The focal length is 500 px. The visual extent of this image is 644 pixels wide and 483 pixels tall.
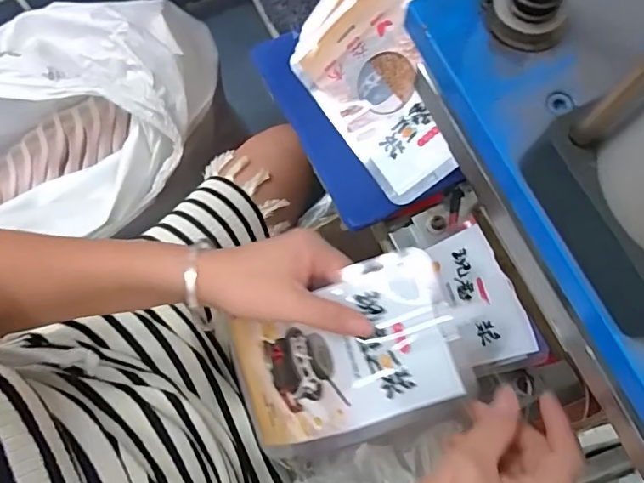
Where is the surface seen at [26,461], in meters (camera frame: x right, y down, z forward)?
(-0.127, 0.095, 0.215)

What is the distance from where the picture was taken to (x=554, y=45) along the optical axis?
201 millimetres

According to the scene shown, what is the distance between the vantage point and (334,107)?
0.429 meters

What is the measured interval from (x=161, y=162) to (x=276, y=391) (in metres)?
0.428

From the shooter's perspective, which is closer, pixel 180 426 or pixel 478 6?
pixel 478 6

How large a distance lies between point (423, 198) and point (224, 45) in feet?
3.225

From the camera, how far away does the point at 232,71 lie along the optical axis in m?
1.235

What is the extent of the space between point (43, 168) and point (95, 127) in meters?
0.099

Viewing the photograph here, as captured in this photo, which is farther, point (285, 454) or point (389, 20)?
point (285, 454)

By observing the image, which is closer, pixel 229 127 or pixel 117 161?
pixel 117 161

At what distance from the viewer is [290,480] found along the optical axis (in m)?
0.469

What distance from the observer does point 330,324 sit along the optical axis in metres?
0.320

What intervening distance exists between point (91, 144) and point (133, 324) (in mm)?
395

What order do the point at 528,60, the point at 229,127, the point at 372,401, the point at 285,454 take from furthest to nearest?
the point at 229,127
the point at 285,454
the point at 372,401
the point at 528,60

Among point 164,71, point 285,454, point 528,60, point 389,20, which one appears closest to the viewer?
point 528,60

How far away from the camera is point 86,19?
0.632m

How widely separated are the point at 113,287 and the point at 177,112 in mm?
417

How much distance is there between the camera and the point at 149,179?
26.83 inches

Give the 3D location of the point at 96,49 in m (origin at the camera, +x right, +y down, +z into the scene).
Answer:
(-0.295, -0.251, 0.653)

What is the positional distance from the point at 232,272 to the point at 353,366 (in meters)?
0.100

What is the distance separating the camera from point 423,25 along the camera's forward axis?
0.206 meters

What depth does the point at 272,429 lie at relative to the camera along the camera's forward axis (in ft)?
1.159

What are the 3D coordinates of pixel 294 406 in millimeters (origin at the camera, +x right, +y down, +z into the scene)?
(-19, 114, 344)
